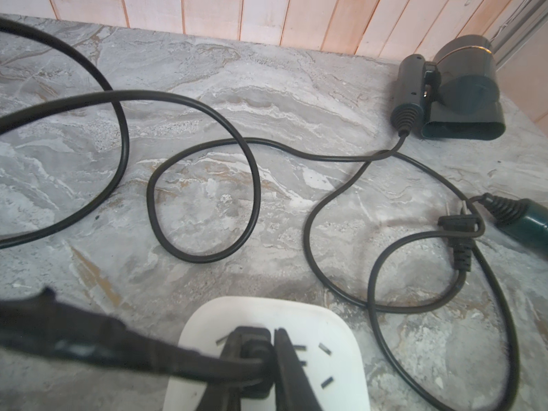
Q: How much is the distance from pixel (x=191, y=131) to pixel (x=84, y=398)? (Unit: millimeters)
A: 183 mm.
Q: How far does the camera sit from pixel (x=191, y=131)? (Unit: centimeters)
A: 20.4 cm.
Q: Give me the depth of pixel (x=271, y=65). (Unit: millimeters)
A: 287 mm.
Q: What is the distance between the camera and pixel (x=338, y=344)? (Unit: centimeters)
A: 12.1 cm.
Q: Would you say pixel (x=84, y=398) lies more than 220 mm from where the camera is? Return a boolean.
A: False
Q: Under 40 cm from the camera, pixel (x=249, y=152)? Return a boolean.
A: True
